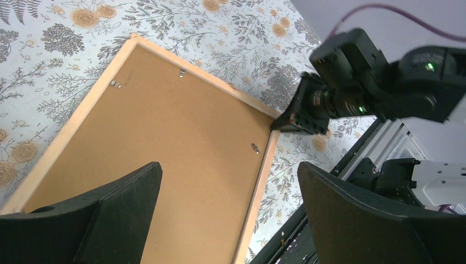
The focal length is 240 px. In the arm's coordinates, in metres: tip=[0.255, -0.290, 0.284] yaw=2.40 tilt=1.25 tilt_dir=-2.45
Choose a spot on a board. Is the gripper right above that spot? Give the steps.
Board: pixel (183, 122)
Spot straight below the gripper: (168, 199)
Error right in the picture ≈ 0.014 m
Error up in the picture ≈ 0.137 m
Picture right, in the arm's axes = (cos(yaw), sin(yaw)) = (cos(2.40), sin(2.40)) = (-0.737, 0.675)
Picture up, in the arm's axes = (-sin(yaw), cos(yaw)) = (-0.675, -0.737)
Move = error right × picture right + error up × picture up = 0.014 × (-0.737, 0.675) + 0.137 × (-0.675, -0.737) = (-0.103, -0.092) m
Target = tip + move = (0.255, -0.290) + (-0.103, -0.092) = (0.152, -0.382) m
Distance to move = √((-0.103)² + (-0.092)²) = 0.138 m
Lined up (within 0.02 m)? 0.138 ≥ 0.02, so no
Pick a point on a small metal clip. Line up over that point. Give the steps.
Small metal clip: pixel (114, 82)
Spot straight below the gripper: (168, 199)
Error right in the picture ≈ -0.112 m
Error up in the picture ≈ 0.189 m
Picture right, in the arm's axes = (cos(yaw), sin(yaw)) = (cos(2.40), sin(2.40)) = (-0.737, 0.675)
Picture up, in the arm's axes = (-sin(yaw), cos(yaw)) = (-0.675, -0.737)
Move = error right × picture right + error up × picture up = -0.112 × (-0.737, 0.675) + 0.189 × (-0.675, -0.737) = (-0.045, -0.215) m
Target = tip + move = (0.255, -0.290) + (-0.045, -0.215) = (0.210, -0.505) m
Distance to move = √((-0.045)² + (-0.215)²) = 0.220 m
Lined up already (within 0.02 m)? 0.220 ≥ 0.02, so no
